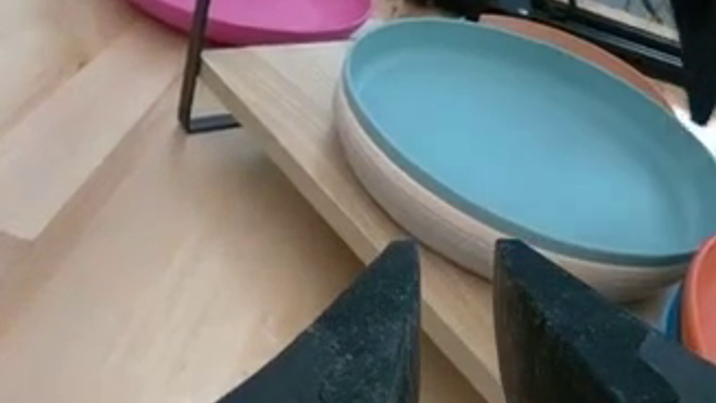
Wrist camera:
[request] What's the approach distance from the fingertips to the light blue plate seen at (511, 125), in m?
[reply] Around 0.227 m to go.
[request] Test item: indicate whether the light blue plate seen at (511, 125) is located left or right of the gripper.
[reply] For the light blue plate seen at (511, 125), it's right.
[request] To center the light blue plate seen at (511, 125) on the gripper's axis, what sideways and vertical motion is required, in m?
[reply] The in-plane displacement from the gripper axis to the light blue plate seen at (511, 125) amounts to 0.044 m to the right and 0.057 m down.
